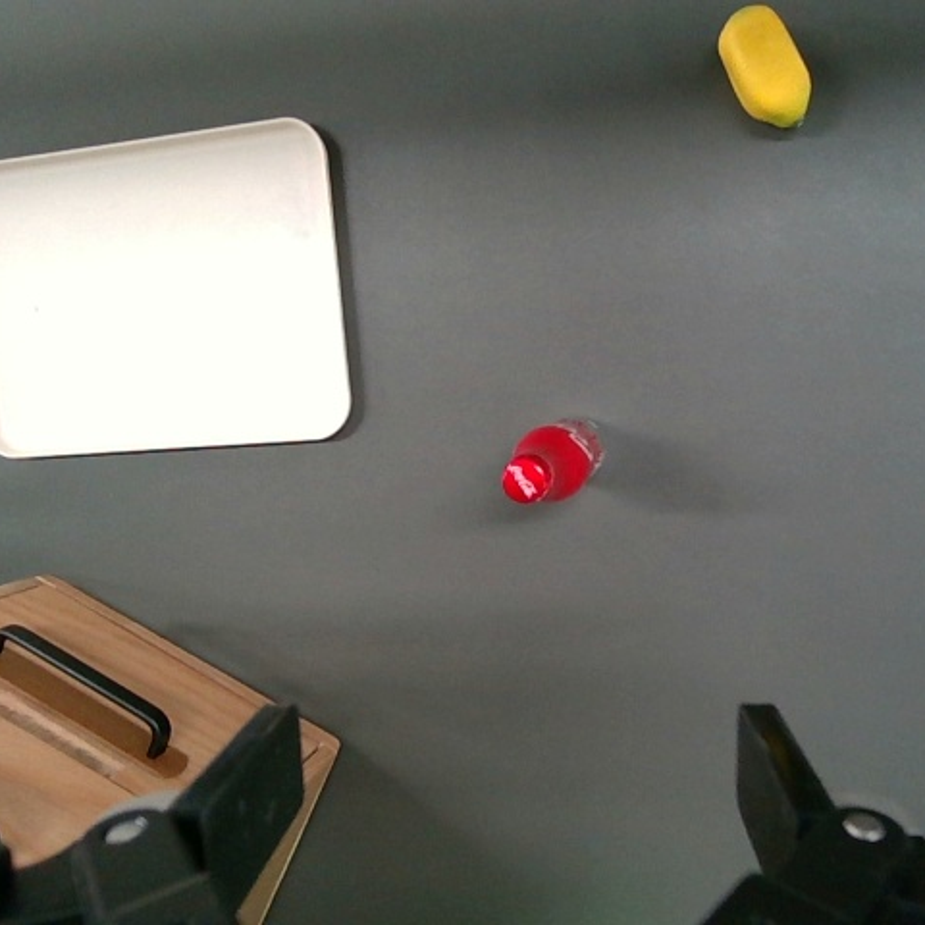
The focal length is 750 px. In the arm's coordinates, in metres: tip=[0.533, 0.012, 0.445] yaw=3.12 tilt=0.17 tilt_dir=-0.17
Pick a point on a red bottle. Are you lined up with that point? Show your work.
Red bottle: pixel (550, 465)
Going straight down, the gripper lands at: (643, 469)
Offset right in the image: about -0.045 m
Offset up in the image: about 0.022 m
Image right, in the arm's axes = (cos(yaw), sin(yaw)) = (cos(3.12), sin(3.12)) = (-1.000, 0.022)
Image up, in the arm's axes = (-sin(yaw), cos(yaw)) = (-0.022, -1.000)
Move = offset right * image right + offset up * image up = -0.045 * (-1.000, 0.022) + 0.022 * (-0.022, -1.000) = (0.045, -0.023) m
Goal = tip + move = (0.533, 0.012) + (0.045, -0.023) = (0.578, -0.011) m
Distance to move = sqrt(0.045^2 + (-0.023)^2) = 0.051 m
Lined up (within 0.02 m)? 0.051 >= 0.02, so no
